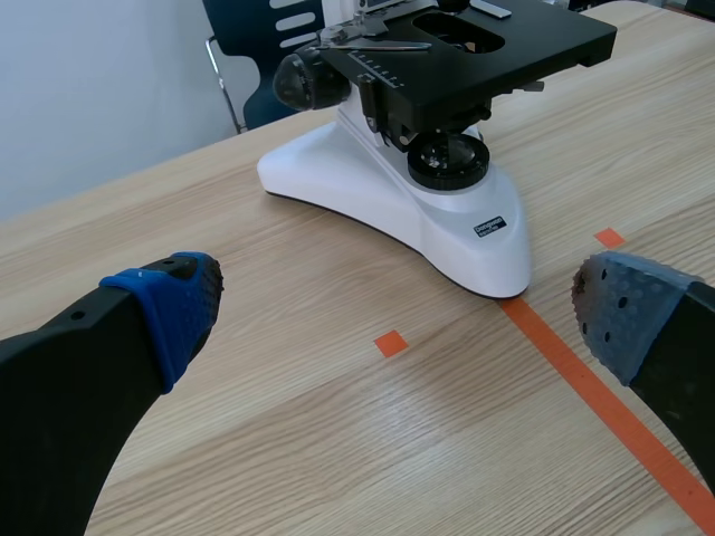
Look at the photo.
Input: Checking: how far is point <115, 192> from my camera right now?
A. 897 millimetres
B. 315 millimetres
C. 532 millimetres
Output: C. 532 millimetres
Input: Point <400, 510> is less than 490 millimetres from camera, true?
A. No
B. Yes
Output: B. Yes
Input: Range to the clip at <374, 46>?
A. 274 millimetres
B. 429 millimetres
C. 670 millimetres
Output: A. 274 millimetres
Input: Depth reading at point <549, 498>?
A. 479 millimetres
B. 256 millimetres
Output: B. 256 millimetres
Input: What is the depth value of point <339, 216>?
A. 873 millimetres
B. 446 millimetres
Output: B. 446 millimetres
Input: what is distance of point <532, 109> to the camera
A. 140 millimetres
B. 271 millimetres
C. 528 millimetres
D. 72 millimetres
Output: C. 528 millimetres
